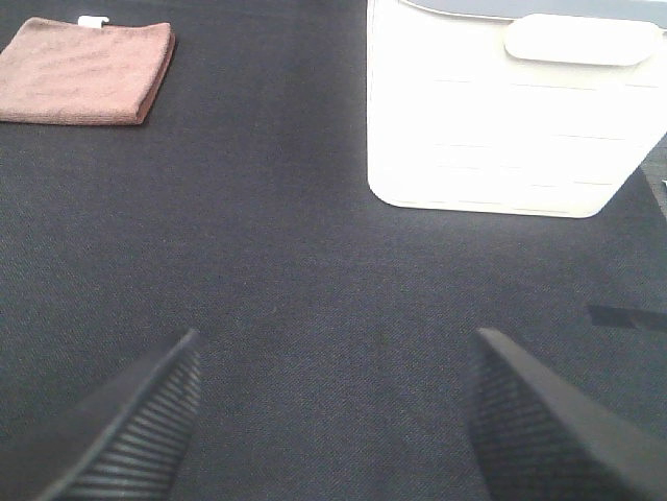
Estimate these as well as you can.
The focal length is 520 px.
**Question:** Is the point at (494, 218) nearer to the camera than the point at (521, 51), or the other way round?
**Answer:** the point at (521, 51)

**Question:** Would the point at (623, 50) be more than 50 centimetres from the camera in this shot?
**Answer:** no

**Question:** the point at (46, 292) vs the point at (128, 396), which is further away
**Answer:** the point at (46, 292)

**Question:** Say the depth of the point at (357, 119). Measure in centimeters. Roughly is fine. Write numbers in words.
**Answer:** fifty-five centimetres

**Question:** Could you estimate how far the point at (380, 281) is from the camera (centimeters)? Roughly is fine. Write numbers in words.
**Answer:** forty-two centimetres

**Question:** How far apart, point to point, are the point at (46, 292) and the point at (494, 218) (centimeters)? Roughly is fine. Write numbers in words.
**Answer:** thirty-seven centimetres

